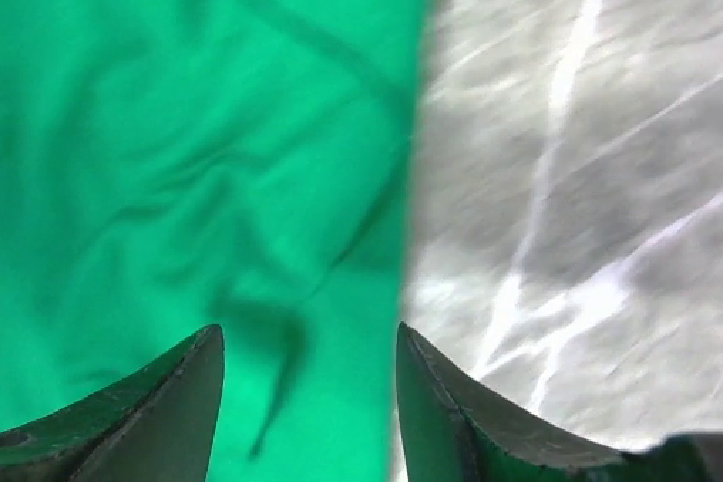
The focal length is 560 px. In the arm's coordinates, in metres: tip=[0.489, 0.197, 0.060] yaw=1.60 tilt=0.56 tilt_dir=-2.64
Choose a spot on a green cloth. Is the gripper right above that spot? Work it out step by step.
Green cloth: pixel (137, 138)
Where the gripper would land: (347, 280)
Gap right in the picture ≈ -0.072 m
Gap up in the picture ≈ 0.044 m
Picture right, in the arm's axes = (cos(yaw), sin(yaw)) = (cos(1.60), sin(1.60)) = (-0.029, 1.000)
Picture up, in the arm's axes = (-sin(yaw), cos(yaw)) = (-1.000, -0.029)
Move = gap right · picture right + gap up · picture up = -0.072 · (-0.029, 1.000) + 0.044 · (-1.000, -0.029) = (-0.042, -0.073) m
New position = tip + move = (0.489, 0.197) + (-0.042, -0.073) = (0.447, 0.124) m
Length of the move = √((-0.042)² + (-0.073)²) = 0.084 m
Lined up (within 0.02 m)? 0.084 ≥ 0.02, so no
